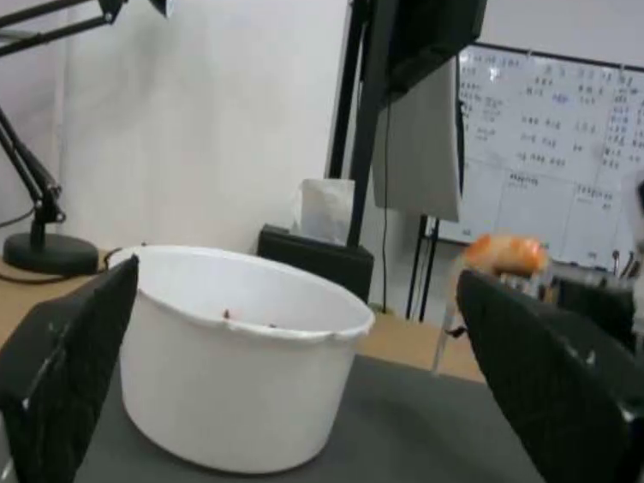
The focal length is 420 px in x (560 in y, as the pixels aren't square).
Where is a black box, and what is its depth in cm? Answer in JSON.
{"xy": [342, 265], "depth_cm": 71.5}
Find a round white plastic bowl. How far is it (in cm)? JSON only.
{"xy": [237, 353], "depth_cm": 27.7}
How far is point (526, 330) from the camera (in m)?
0.097
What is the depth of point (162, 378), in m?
0.298
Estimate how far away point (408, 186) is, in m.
1.933
